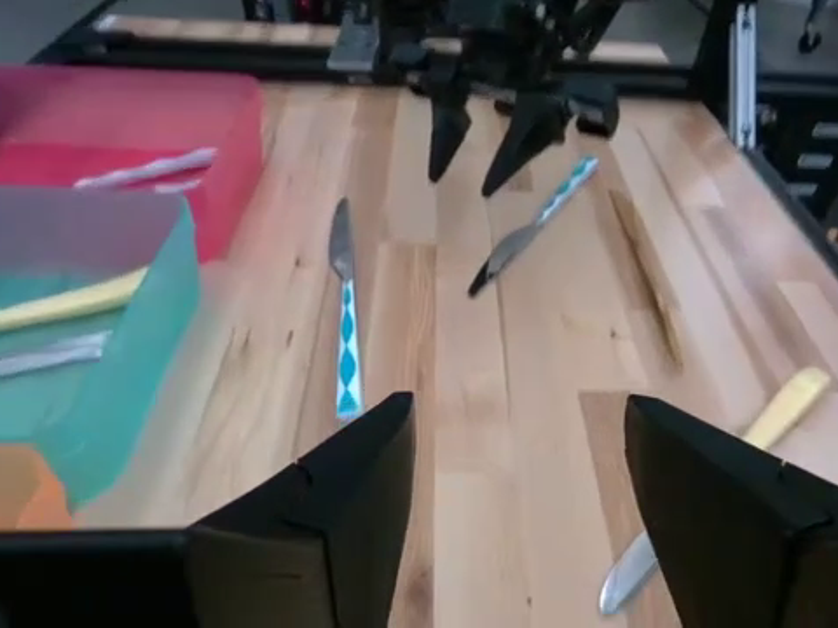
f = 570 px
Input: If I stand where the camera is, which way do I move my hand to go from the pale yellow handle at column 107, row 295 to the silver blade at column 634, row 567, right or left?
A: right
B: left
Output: A
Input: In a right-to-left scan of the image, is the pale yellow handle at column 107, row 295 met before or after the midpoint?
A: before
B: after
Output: B
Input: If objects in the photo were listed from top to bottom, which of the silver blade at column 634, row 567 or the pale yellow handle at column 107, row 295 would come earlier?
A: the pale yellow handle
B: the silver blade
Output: A
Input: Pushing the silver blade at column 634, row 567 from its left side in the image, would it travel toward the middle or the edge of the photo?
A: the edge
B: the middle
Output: A
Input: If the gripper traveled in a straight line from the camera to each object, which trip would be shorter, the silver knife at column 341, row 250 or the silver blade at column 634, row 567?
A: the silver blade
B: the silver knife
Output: A
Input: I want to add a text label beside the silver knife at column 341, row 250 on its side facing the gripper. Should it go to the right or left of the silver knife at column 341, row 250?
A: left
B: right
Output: B
